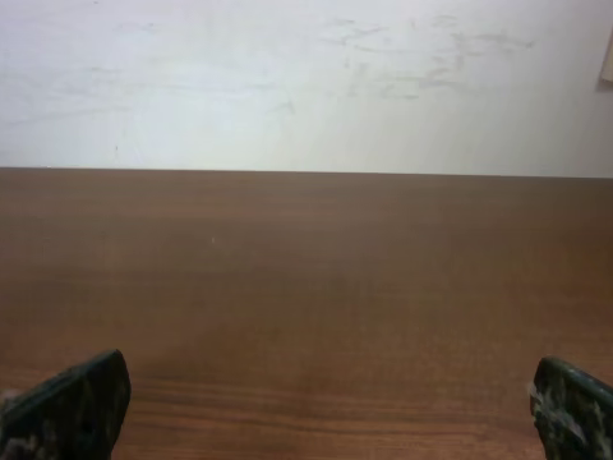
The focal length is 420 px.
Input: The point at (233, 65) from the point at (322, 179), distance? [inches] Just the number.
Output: 7.7
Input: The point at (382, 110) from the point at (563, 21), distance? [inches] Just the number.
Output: 9.8
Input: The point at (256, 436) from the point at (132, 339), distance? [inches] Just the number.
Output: 5.5
